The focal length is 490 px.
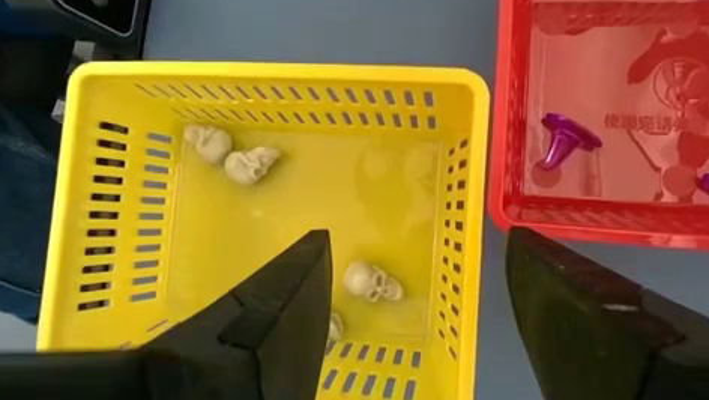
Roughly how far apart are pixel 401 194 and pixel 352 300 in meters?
0.050

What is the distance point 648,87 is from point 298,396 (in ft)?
0.613

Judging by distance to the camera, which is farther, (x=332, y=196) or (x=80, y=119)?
(x=332, y=196)

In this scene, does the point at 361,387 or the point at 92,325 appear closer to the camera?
the point at 361,387

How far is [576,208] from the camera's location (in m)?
0.191

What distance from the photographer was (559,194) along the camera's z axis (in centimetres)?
19.7

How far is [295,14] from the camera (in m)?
0.226

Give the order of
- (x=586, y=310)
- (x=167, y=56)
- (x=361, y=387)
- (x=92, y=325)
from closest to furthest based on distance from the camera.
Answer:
(x=586, y=310) → (x=361, y=387) → (x=92, y=325) → (x=167, y=56)

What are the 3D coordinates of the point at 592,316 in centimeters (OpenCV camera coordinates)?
(3.5, 1.7, 7.0)

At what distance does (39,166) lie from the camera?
0.428 meters

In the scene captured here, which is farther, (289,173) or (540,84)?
(289,173)

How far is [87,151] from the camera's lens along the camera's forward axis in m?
0.187

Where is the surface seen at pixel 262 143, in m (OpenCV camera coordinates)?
(-0.042, -0.026, 0.223)

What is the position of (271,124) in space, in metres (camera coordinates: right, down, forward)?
(-0.036, -0.033, 0.215)

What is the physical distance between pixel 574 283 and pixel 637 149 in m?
0.144

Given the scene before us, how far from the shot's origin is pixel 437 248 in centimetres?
20.3

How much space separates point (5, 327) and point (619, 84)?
2.720 feet

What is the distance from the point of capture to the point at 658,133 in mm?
190

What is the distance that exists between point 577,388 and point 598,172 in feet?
0.460

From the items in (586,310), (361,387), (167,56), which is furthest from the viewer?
(167,56)

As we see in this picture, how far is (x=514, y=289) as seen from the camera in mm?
100

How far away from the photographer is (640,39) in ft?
0.631

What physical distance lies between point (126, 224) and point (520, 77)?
0.560 feet
